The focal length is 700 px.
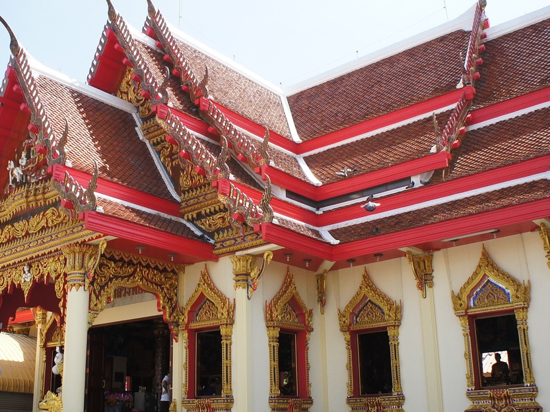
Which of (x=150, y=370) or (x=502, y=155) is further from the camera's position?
(x=150, y=370)

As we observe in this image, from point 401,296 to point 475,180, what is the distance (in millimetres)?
2003

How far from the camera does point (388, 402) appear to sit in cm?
1015

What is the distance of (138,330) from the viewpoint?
45.0ft

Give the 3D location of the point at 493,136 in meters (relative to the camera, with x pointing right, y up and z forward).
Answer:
(3.46, 1.10, 11.27)

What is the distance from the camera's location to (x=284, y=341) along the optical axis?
419 inches

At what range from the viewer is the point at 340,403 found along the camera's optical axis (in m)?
10.6

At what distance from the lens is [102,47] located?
42.0 ft

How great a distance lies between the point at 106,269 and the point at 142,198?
1225 mm

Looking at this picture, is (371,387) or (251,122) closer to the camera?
(371,387)

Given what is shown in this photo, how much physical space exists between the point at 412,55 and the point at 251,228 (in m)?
6.92

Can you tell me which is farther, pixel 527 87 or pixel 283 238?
pixel 527 87

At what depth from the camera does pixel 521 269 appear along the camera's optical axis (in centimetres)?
955

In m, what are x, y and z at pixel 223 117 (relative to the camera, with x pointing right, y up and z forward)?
(-0.86, 1.49, 11.63)

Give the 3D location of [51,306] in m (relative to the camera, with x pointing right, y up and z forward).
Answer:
(-4.09, -1.85, 12.54)

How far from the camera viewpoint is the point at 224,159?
1006 centimetres

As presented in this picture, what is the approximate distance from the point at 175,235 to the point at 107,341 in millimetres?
4070

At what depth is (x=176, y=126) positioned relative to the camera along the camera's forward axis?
10792mm

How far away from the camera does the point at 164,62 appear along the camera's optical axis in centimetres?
1329

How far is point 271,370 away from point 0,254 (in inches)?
189

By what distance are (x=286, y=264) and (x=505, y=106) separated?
14.6ft
